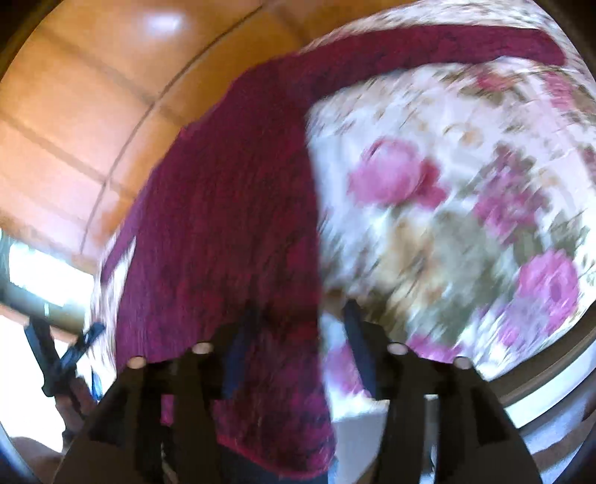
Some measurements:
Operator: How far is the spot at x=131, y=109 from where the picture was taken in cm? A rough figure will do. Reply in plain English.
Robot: Estimated at 43 centimeters.
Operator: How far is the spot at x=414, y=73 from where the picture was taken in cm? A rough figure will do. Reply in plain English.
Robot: Estimated at 18 centimeters.
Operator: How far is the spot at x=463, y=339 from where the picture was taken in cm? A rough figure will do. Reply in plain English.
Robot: Estimated at 10 centimeters.
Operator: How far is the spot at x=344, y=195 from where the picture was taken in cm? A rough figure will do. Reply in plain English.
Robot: Estimated at 17 centimeters.
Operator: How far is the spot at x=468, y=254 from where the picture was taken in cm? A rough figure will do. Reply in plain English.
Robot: Estimated at 11 centimeters.
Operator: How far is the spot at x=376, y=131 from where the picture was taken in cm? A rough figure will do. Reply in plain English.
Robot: Estimated at 18 centimeters.
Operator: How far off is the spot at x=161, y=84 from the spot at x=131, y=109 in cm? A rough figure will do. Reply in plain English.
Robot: Around 12 centimeters, point to point.
